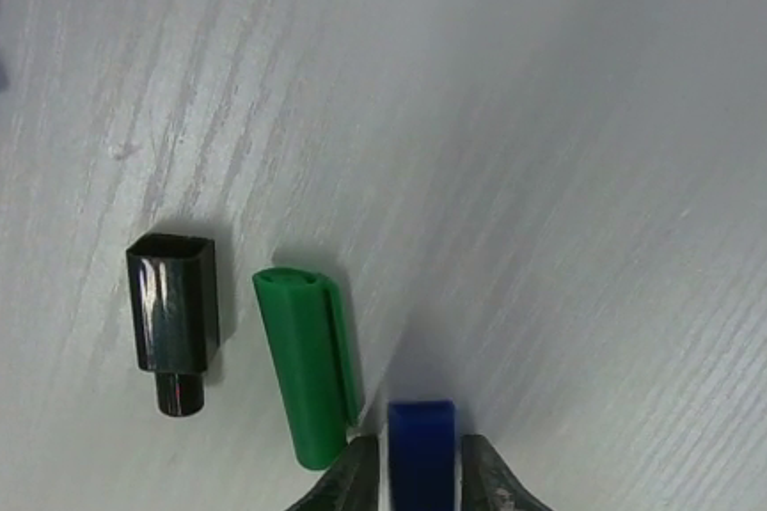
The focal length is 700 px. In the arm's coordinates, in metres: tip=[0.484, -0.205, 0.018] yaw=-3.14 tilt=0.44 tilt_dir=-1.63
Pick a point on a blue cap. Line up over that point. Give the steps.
Blue cap: at (421, 492)
Going straight down, the gripper lands at: (416, 450)
Gap right in the picture ≈ 0.001 m
Gap up in the picture ≈ -0.004 m
Picture right, in the arm's axes = (cos(yaw), sin(yaw)) = (cos(-3.14), sin(-3.14)) = (-1.000, -0.002)
Picture up, in the arm's axes = (-sin(yaw), cos(yaw)) = (0.002, -1.000)
Move = gap right × picture right + gap up × picture up = 0.001 × (-1.000, -0.002) + (-0.004) × (0.002, -1.000) = (-0.001, 0.004) m
New position = tip + move = (0.484, -0.205) + (-0.001, 0.004) = (0.483, -0.201) m
Length of the move = √((-0.001)² + 0.004²) = 0.004 m
Lined up to begin with (within 0.02 m)? 0.004 < 0.02, so yes
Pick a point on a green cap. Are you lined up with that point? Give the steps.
Green cap: at (308, 364)
Going straight down, the gripper lands at: (416, 450)
Gap right in the picture ≈ -0.020 m
Gap up in the picture ≈ 0.026 m
Picture right, in the arm's axes = (cos(yaw), sin(yaw)) = (cos(-3.14), sin(-3.14)) = (-1.000, -0.002)
Picture up, in the arm's axes = (-sin(yaw), cos(yaw)) = (0.002, -1.000)
Move = gap right × picture right + gap up × picture up = -0.020 × (-1.000, -0.002) + 0.026 × (0.002, -1.000) = (0.020, -0.026) m
New position = tip + move = (0.484, -0.205) + (0.020, -0.026) = (0.504, -0.231) m
Length of the move = √(0.020² + (-0.026)²) = 0.033 m
Lined up (within 0.02 m)? 0.033 ≥ 0.02, so no
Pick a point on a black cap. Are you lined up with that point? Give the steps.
Black cap: at (173, 316)
Going straight down, the gripper lands at: (416, 450)
Gap right in the picture ≈ -0.043 m
Gap up in the picture ≈ 0.036 m
Picture right, in the arm's axes = (cos(yaw), sin(yaw)) = (cos(-3.14), sin(-3.14)) = (-1.000, -0.002)
Picture up, in the arm's axes = (-sin(yaw), cos(yaw)) = (0.002, -1.000)
Move = gap right × picture right + gap up × picture up = -0.043 × (-1.000, -0.002) + 0.036 × (0.002, -1.000) = (0.043, -0.036) m
New position = tip + move = (0.484, -0.205) + (0.043, -0.036) = (0.527, -0.241) m
Length of the move = √(0.043² + (-0.036)²) = 0.056 m
Lined up (within 0.02 m)? 0.056 ≥ 0.02, so no
